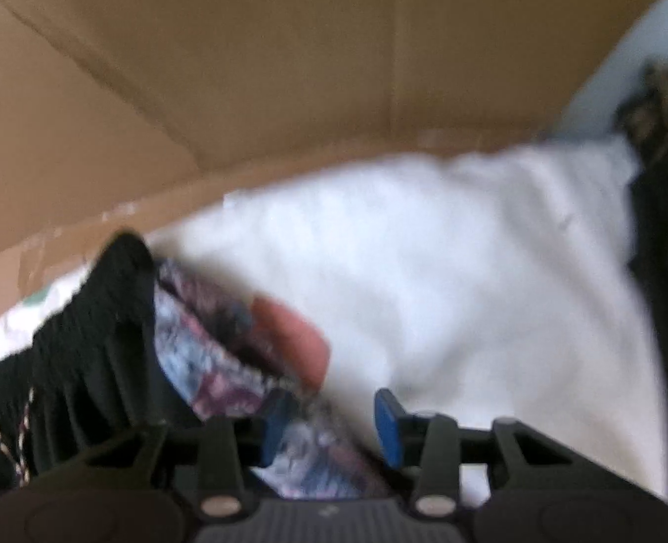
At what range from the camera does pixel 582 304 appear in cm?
16.0

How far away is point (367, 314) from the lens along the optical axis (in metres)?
0.173

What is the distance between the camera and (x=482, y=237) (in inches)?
6.97

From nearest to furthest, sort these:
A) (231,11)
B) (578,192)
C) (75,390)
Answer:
1. (231,11)
2. (75,390)
3. (578,192)

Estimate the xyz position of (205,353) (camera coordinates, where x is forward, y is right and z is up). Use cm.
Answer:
(14.1, -5.2, -3.3)

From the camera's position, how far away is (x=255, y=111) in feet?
0.586

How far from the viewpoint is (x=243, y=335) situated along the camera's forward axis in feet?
0.537

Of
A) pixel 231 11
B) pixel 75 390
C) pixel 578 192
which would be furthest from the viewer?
pixel 578 192

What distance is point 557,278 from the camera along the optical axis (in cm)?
16.6

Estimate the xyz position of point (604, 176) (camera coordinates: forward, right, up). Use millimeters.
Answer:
(191, 179, 69)

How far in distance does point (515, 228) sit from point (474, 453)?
0.446 ft

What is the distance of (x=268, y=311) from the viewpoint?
179 millimetres

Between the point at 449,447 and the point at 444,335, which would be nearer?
the point at 449,447

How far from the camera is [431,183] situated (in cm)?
19.1

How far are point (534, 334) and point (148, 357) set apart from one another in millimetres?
190

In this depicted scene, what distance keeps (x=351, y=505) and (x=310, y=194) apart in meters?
0.162

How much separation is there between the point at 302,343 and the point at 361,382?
33mm

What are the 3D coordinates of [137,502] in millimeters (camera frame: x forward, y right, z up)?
(54, -39, -44)

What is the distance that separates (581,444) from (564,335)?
0.196 ft

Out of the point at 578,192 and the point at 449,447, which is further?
the point at 578,192

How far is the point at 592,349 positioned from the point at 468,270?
0.264 feet

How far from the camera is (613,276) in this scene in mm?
163

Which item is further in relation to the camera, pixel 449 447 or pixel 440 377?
pixel 440 377
